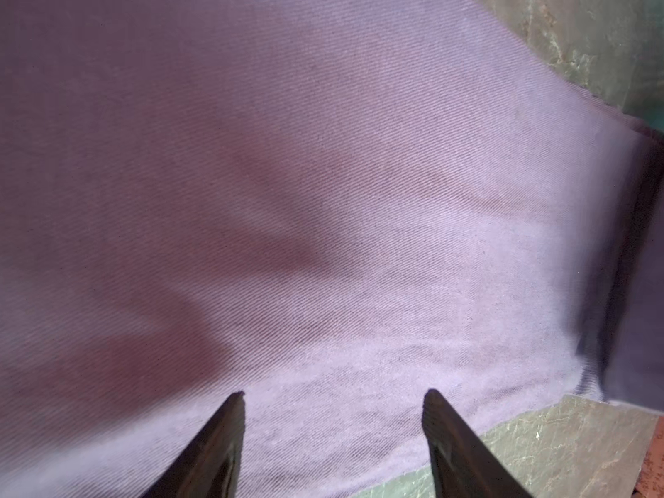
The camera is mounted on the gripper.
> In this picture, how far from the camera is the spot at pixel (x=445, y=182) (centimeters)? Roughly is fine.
14 centimetres
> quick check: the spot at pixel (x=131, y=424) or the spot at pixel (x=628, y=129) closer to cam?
the spot at pixel (x=131, y=424)
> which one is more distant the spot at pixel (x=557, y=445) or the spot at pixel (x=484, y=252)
the spot at pixel (x=557, y=445)
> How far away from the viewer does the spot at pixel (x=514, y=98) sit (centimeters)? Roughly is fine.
16 centimetres
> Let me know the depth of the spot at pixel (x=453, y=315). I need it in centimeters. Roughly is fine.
16 centimetres
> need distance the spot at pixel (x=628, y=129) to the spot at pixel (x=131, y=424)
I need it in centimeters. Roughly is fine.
38 centimetres
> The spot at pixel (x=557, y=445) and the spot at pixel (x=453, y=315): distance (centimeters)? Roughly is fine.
28 centimetres
